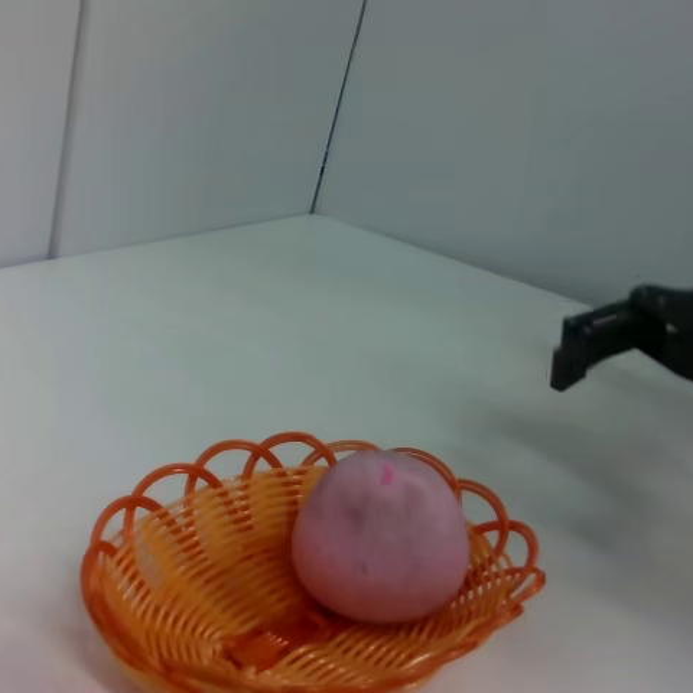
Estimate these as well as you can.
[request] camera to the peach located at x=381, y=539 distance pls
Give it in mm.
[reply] 293 mm or so.
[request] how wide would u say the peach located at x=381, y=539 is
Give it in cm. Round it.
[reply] Looks like 6 cm.
